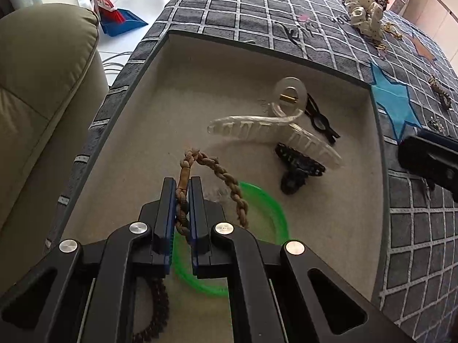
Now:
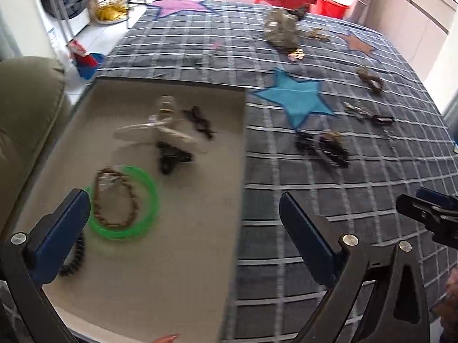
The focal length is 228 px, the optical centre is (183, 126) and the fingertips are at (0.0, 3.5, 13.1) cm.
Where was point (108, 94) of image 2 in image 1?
[184, 56]
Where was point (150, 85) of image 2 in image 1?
[245, 52]
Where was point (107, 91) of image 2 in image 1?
[183, 52]
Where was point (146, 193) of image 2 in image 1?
[263, 222]
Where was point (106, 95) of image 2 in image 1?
[181, 59]
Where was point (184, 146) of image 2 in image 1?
[321, 157]
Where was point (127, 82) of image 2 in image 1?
[215, 43]
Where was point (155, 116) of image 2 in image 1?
[277, 106]
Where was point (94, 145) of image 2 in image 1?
[164, 131]
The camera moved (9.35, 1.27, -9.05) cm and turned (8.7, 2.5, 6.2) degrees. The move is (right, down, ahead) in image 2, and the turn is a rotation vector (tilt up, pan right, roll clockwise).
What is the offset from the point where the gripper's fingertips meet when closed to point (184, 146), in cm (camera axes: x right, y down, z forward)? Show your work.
Match in image 1: (321, 157)
Lens distortion: too large to triangulate
Depth: about 23.5 cm
Right of the camera = (x - centre x) * depth / focal length = (184 - 183) * 23.5 / 228 = 0.1 cm
Down from the camera = (y - centre y) * depth / focal length = (146 - 126) * 23.5 / 228 = 2.1 cm
From the fingertips = (right, down, depth) - fingertips = (0.1, 2.1, 23.5) - (0.0, 3.5, 13.1) = (0.1, -1.4, 10.4) cm
Would the fingertips close on that exact spot? no
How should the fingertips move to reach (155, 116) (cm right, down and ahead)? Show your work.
Match in image 1: (277, 106)
Lens distortion: small
Without the rotation = (277, 106) rotated by (-8.7, -2.5, -6.2) degrees = (264, 131)
Parallax in x = 264 - 155 = 109 px
Pixels from centre = 264 - 183 = 81 px
Depth = (focal length * move right - pixels from centre * move ahead) / parallax = (228 * 9.35 - 81 * (-9.05)) / 109 = (2131.8 - (-733.05)) / 109 = 2864.85 / 109 = 26.3 cm
Right of the camera = (x - centre x) * depth / focal length = (155 - 183) * 26.3 / 228 = -3.2 cm
Down from the camera = (y - centre y) * depth / focal length = (116 - 126) * 26.3 / 228 = -1.2 cm
From the fingertips = (right, down, depth) - fingertips = (-3.2, -1.2, 26.3) - (0.0, 3.5, 13.1) = (-3.2, -4.7, 13.2) cm
Would the fingertips close on that exact spot? no
